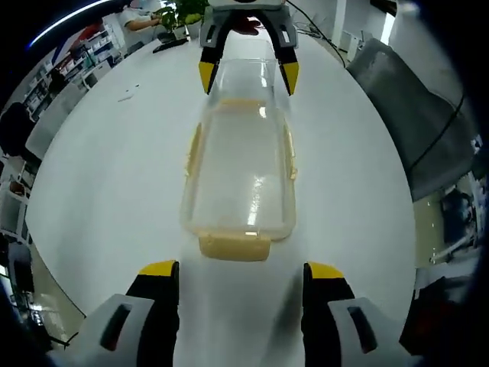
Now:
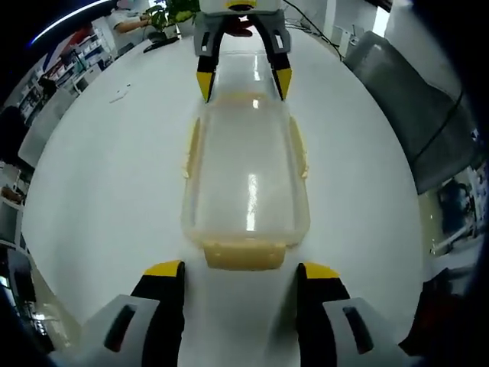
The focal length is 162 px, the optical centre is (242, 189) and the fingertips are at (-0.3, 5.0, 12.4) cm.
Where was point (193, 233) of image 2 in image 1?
[190, 227]
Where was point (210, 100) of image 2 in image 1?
[211, 99]
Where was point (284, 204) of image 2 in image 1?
[274, 203]
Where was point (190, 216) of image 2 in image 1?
[188, 211]
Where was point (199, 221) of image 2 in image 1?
[196, 215]
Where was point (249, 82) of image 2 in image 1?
[252, 87]
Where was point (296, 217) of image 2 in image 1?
[284, 215]
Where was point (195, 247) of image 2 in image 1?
[193, 239]
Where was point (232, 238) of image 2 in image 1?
[227, 232]
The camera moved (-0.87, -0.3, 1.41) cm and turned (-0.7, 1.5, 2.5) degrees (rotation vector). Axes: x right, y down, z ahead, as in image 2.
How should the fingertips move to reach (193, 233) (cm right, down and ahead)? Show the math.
Match in image 1: (190, 227)
Lens distortion: small
With the camera's turn undone = (190, 227) rotated by (0.7, -1.5, -2.5) degrees = (187, 228)
Disparity in x = 187 − 193 = -6 px, too small to triangulate
Depth by eye ≈ 13.7 cm
Right of the camera ≈ -4.4 cm
Down from the camera ≈ 3.9 cm
Offset = (right, down, depth) − fingertips = (-4.4, 3.9, 13.7) − (-0.3, 5.0, 12.4) = (-4.1, -1.1, 1.3) cm
Between the fingers? maybe
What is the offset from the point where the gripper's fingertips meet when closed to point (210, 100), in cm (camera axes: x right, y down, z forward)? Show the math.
Match in image 1: (211, 99)
Lens distortion: too large to triangulate
Depth by eye ≈ 20.6 cm
Right of the camera ≈ -4.6 cm
Down from the camera ≈ -12.9 cm
Offset = (right, down, depth) − fingertips = (-4.6, -12.9, 20.6) − (-0.3, 5.0, 12.4) = (-4.3, -17.9, 8.2) cm
Between the fingers? no
